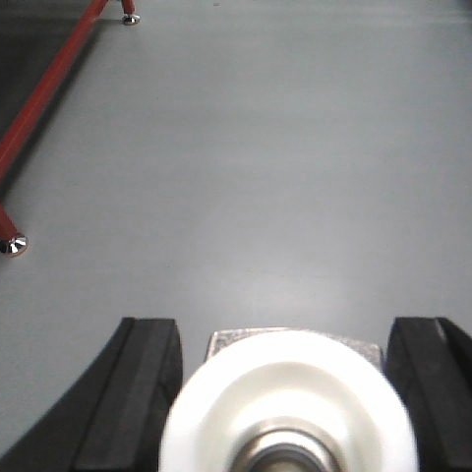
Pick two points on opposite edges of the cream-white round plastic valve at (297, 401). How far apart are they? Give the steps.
True size ≈ 4.6 cm
Edges: (175, 401), (400, 401)
Apparent size = 400 − 175 = 225 px
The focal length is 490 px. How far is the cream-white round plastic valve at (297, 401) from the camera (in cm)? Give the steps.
Distance = focal length × true size / apparent size = 490 × 4.6 / 225 = 10.0 cm
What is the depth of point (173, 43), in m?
2.229
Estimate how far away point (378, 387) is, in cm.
10.3
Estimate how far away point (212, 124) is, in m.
1.818
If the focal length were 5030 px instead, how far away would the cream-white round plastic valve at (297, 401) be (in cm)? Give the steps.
Distance = focal length × true size / apparent size = 5030 × 4.6 / 225 = 102.8 cm
